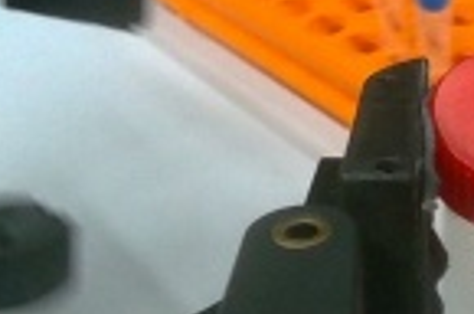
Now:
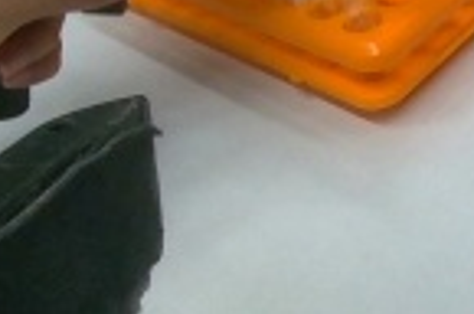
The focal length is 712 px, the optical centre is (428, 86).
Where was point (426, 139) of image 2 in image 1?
out of view
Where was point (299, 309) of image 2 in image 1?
out of view
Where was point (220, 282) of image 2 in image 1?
out of view
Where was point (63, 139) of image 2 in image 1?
on the gripper
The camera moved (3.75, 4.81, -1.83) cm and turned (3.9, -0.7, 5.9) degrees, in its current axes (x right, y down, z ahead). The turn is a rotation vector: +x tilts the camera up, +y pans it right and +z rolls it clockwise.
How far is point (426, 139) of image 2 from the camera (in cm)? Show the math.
Match in image 1: out of view, so can't triangulate
Estimated depth: about 32.1 cm
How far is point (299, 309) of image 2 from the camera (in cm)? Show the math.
Match in image 1: out of view, so can't triangulate
Estimated depth: about 26.1 cm
